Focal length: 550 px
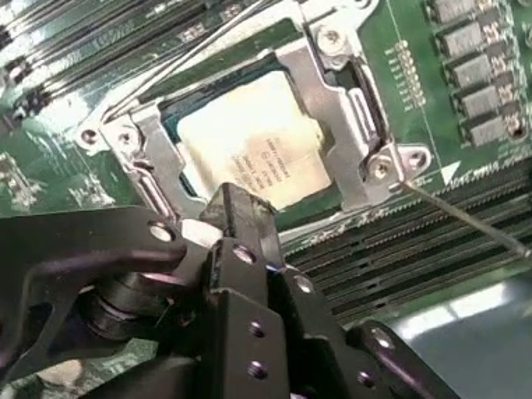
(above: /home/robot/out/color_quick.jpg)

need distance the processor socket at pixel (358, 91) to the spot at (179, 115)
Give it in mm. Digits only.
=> 55
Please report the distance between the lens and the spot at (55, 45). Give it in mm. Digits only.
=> 167
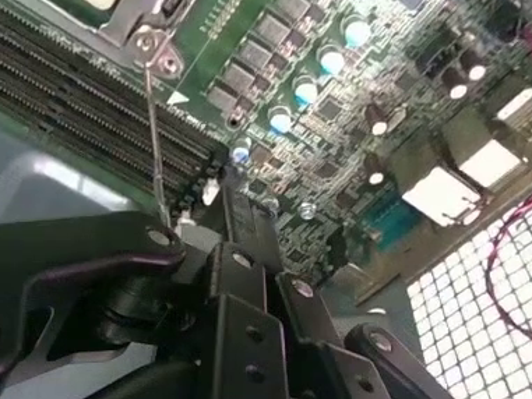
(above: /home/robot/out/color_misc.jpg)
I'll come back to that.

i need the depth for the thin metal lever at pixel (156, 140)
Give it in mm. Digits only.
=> 224
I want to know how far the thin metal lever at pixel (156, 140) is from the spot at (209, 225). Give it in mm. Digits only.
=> 88
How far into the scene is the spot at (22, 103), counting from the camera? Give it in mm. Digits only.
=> 216
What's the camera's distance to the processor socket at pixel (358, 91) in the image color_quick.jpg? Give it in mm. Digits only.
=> 175
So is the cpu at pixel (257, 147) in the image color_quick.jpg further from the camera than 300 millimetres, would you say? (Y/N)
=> N
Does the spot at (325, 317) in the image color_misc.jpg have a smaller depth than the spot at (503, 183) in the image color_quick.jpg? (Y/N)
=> Y
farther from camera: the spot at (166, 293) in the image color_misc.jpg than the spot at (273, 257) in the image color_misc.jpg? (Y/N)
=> N
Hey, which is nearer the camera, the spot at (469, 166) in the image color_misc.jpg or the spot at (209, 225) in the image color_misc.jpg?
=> spot at (209, 225) in the image color_misc.jpg
